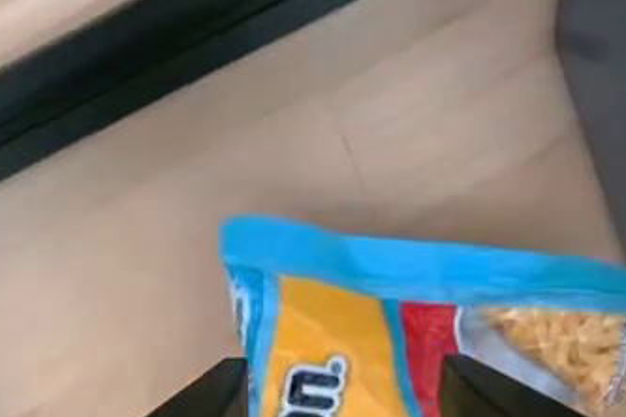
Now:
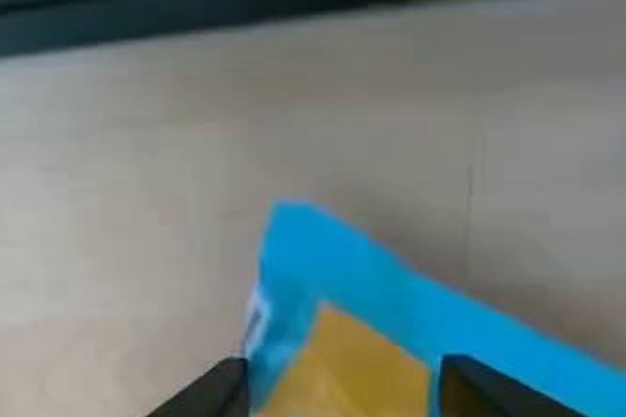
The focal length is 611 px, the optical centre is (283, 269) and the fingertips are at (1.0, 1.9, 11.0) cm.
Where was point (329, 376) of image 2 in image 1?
[308, 324]
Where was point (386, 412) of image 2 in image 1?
[359, 338]
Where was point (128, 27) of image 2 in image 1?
[74, 133]
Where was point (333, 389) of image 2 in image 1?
[314, 333]
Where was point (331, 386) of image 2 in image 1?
[312, 331]
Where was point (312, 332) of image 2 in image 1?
[282, 298]
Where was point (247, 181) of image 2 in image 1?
[196, 212]
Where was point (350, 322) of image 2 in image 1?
[308, 283]
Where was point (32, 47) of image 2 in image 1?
[7, 174]
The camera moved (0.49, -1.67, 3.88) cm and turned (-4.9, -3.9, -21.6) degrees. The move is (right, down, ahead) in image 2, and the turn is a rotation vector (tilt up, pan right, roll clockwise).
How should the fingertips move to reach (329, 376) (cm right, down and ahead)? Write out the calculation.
In image 1: (308, 324)
Lens distortion: small
Corrected for the turn = (308, 324) rotated by (4.9, 3.9, 21.6) degrees = (336, 286)
Shift in y = 286 - 376 = -90 px
Pixels from centre = 286 - 269 = 17 px
Depth = (focal length · move down - pixels from centre · move ahead) / shift = (611 · (-1.67) - 17 · 3.88) / (-90) = (-1020.37 - 65.96) / (-90) = -1086.33 / (-90) = 12.1 cm
Right of the camera = (x - centre x) · depth / focal length = (329 - 283) · 12.1 / 611 = 0.9 cm
Down from the camera = (y - centre y) · depth / focal length = (376 - 269) · 12.1 / 611 = 2.1 cm
Offset = (right, down, depth) - fingertips = (0.9, 2.1, 12.1) - (1.0, 1.9, 11.0) = (-0.1, 0.2, 1.1) cm
If I closed now, would that point be between the fingertips? maybe
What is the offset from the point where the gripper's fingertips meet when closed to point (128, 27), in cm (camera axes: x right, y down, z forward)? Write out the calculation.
In image 1: (74, 133)
Lens distortion: small
Corrected for the turn = (74, 133) rotated by (4.9, 3.9, 21.6) degrees = (188, 20)
Shift in x = 188 - 128 = 60 px
Pixels from centre = 188 - 283 = -95 px
Depth = (focal length · move right - pixels from centre · move ahead) / shift = (611 · 0.49 - (-95) · 3.88) / 60 = (299.39 - (-368.6)) / 60 = 667.99 / 60 = 11.1 cm
Right of the camera = (x - centre x) · depth / focal length = (128 - 283) · 11.1 / 611 = -2.8 cm
Down from the camera = (y - centre y) · depth / focal length = (27 - 269) · 11.1 / 611 = -4.4 cm
Offset = (right, down, depth) - fingertips = (-2.8, -4.4, 11.1) - (1.0, 1.9, 11.0) = (-3.8, -6.3, 0.1) cm
If I closed now, would that point be between the fingertips? no
